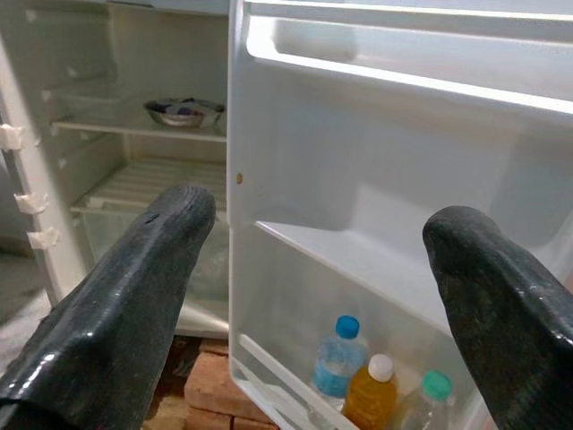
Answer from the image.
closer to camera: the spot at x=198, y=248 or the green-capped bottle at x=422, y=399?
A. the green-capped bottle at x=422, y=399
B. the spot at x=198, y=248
B. the spot at x=198, y=248
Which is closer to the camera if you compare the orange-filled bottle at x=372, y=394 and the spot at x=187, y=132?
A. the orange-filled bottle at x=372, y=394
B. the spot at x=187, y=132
A. the orange-filled bottle at x=372, y=394
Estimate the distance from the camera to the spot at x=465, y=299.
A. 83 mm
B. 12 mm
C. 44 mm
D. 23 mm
A. 83 mm
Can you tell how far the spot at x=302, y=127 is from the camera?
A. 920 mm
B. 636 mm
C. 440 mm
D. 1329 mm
C. 440 mm
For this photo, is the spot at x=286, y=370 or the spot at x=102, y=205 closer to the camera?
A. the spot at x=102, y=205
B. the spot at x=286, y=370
B. the spot at x=286, y=370
